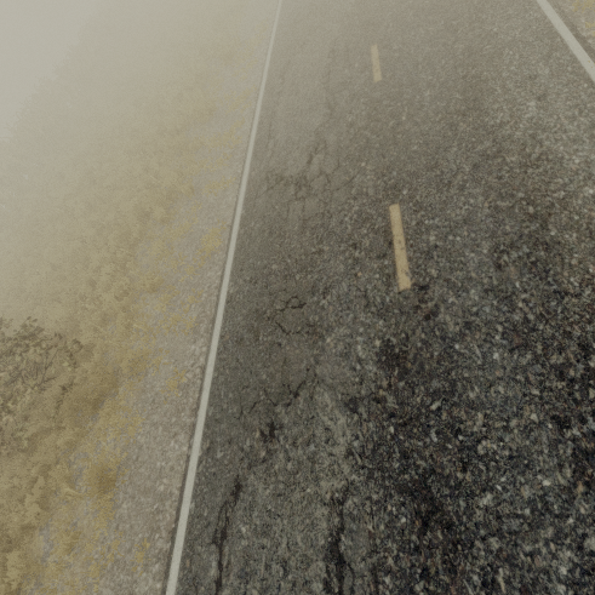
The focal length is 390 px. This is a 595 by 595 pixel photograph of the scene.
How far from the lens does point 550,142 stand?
5939 millimetres

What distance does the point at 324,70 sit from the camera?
10317mm

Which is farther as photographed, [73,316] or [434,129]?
[73,316]

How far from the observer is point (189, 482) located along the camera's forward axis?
615cm

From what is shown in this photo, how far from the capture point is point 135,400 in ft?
25.7

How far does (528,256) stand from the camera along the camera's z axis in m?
5.21

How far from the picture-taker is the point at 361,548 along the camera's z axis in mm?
4542

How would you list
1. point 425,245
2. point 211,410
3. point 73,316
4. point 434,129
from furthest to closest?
point 73,316 → point 434,129 → point 211,410 → point 425,245

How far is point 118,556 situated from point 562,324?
23.5ft

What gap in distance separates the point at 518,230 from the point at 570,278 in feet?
3.23

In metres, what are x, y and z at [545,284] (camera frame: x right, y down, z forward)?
(3.22, -0.19, 4.94)

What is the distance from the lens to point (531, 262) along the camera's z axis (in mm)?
5154

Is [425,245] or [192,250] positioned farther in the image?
[192,250]

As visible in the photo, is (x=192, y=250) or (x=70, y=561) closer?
(x=70, y=561)

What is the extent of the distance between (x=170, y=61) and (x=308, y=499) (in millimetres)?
20042

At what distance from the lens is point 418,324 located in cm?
547

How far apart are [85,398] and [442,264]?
7.80m

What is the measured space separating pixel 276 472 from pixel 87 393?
14.4ft

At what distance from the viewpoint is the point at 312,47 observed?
11.4 metres

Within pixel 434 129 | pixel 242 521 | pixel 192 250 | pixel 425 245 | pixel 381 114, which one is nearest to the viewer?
pixel 242 521

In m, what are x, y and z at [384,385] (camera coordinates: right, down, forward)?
(1.18, 1.17, 5.29)

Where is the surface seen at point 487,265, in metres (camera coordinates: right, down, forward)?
(2.70, -0.46, 5.41)

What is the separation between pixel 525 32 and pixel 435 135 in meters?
3.13
